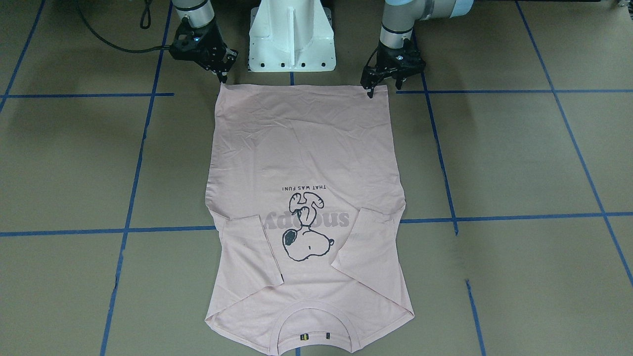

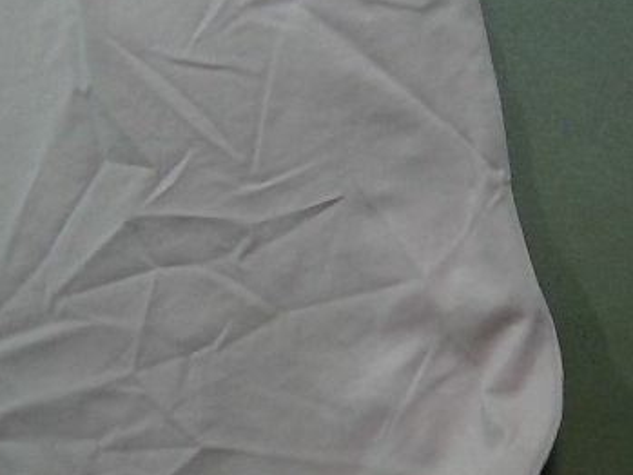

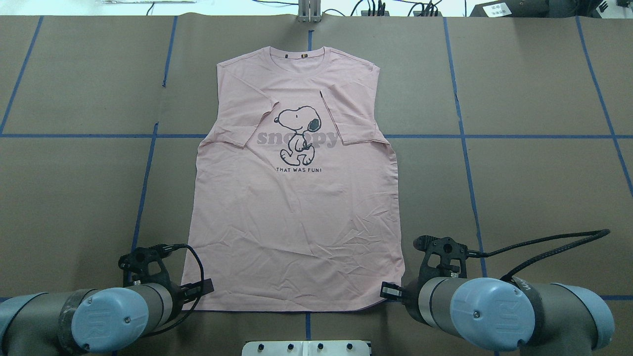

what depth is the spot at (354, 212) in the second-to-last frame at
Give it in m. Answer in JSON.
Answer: {"result_m": 0.23}
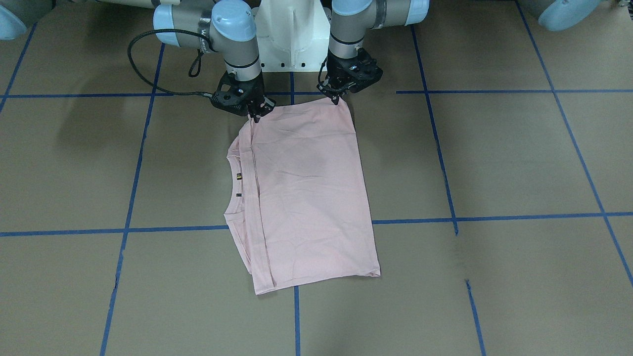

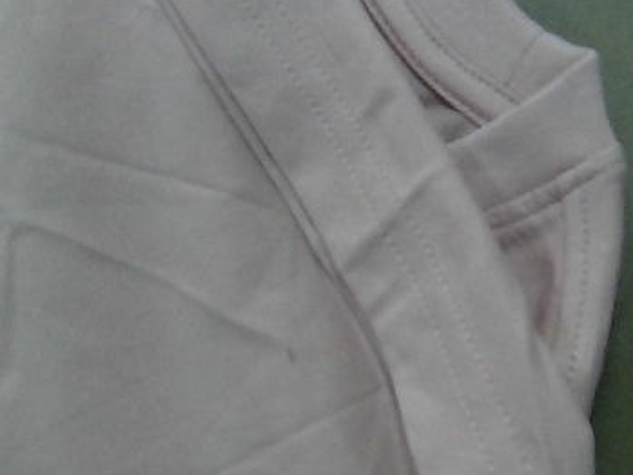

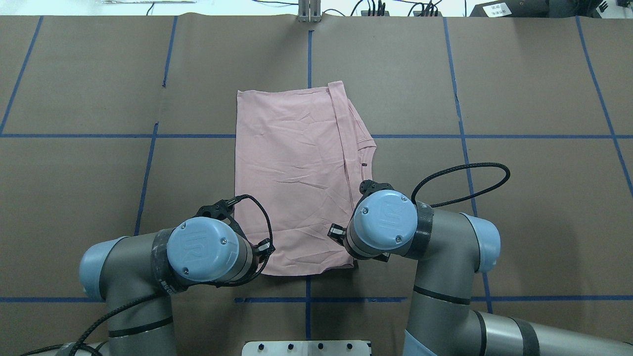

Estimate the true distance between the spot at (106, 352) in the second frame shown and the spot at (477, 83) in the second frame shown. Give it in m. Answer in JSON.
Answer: {"result_m": 0.13}
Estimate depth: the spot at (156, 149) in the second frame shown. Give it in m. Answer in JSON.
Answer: {"result_m": 0.24}
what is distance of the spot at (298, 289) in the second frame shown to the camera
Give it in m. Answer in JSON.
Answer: {"result_m": 0.23}
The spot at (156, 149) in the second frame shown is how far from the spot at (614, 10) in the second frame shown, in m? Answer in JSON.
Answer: {"result_m": 0.13}
